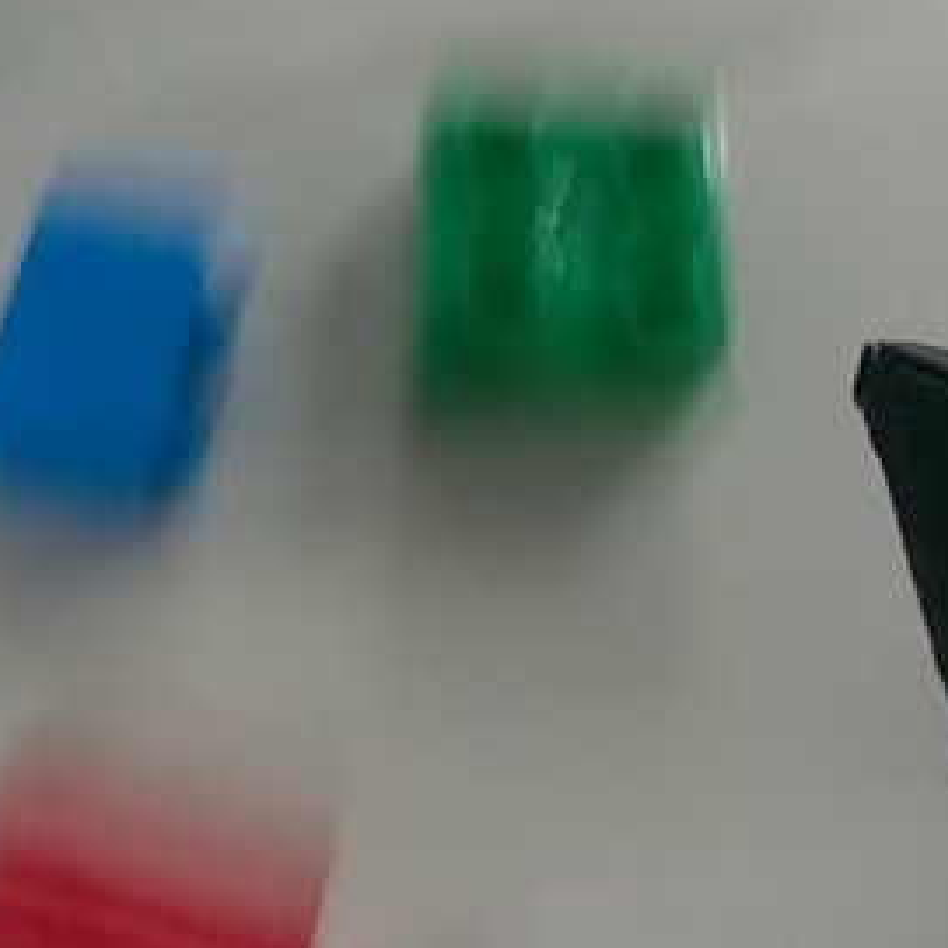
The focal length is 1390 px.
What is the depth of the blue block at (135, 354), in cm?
15.2
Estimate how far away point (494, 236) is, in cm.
15.4
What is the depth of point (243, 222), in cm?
16.5
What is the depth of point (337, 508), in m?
0.15
